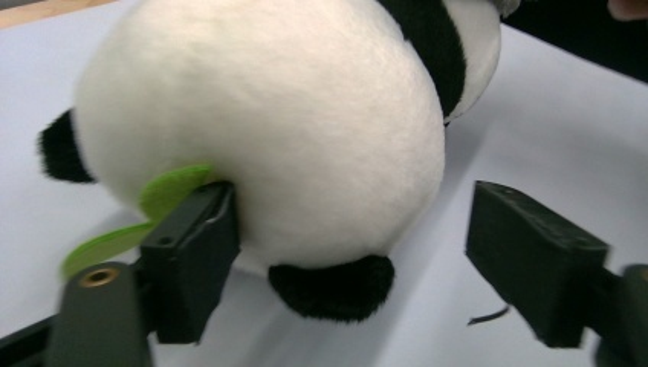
1. Tell me: the spot at pixel (428,256) or the green tag at pixel (153,207), which is nearer the camera? Tell me briefly.
the green tag at pixel (153,207)
2. Tell me: the spot at pixel (204,112) or the spot at pixel (156,260), which is nearer the camera? Tell me briefly.
the spot at pixel (156,260)
3. Tell me: the spot at pixel (503,170) or the spot at pixel (225,95), which is nearer the camera? Tell me briefly.
the spot at pixel (225,95)
